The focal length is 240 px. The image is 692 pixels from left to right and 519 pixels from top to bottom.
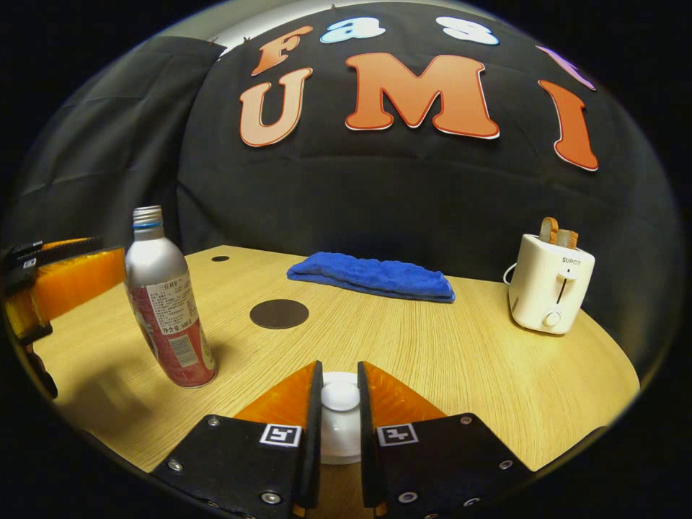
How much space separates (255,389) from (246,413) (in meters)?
0.136

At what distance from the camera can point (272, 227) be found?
0.693 meters

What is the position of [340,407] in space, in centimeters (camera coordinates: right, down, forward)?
(-0.2, 8.9, 9.8)

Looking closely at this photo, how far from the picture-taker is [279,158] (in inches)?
23.54

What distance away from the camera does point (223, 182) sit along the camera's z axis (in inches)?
28.06

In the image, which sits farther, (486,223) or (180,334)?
(486,223)

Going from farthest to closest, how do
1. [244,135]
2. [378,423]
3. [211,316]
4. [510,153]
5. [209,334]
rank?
[244,135] → [510,153] → [211,316] → [209,334] → [378,423]

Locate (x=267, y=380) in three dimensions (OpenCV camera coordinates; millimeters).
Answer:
(-83, 147, 206)

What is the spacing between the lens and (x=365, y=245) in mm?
603

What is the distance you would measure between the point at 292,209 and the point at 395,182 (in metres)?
0.307

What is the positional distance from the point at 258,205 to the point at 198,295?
1.346 ft

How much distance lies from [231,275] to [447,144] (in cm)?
61.2

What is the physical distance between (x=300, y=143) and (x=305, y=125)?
66 millimetres

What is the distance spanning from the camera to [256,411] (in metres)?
0.082

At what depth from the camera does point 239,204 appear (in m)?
0.715

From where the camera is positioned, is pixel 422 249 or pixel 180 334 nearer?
pixel 180 334

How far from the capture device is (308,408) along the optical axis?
91 mm

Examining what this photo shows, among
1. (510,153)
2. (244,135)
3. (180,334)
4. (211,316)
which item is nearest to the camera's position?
(180,334)

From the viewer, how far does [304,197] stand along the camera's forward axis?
0.615m

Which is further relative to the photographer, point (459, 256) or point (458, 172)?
point (459, 256)

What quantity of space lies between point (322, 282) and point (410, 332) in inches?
9.52

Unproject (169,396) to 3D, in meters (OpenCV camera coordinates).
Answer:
(-0.185, 0.163, 0.145)

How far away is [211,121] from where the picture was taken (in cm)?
63.1
